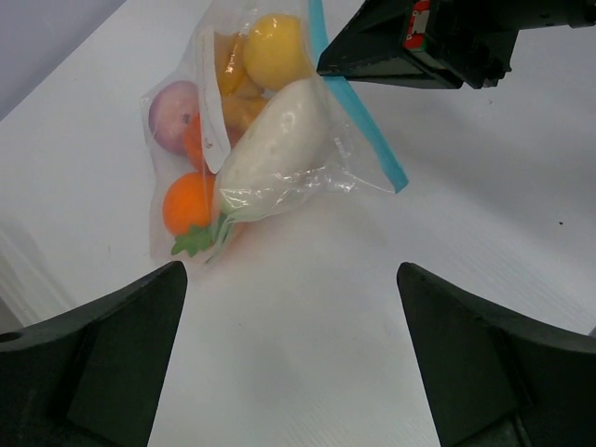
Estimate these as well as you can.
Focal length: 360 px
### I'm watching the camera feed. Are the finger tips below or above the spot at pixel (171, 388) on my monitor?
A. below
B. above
B.

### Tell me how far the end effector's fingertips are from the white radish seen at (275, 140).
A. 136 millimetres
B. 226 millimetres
A.

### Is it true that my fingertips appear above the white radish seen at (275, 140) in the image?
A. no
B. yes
A.

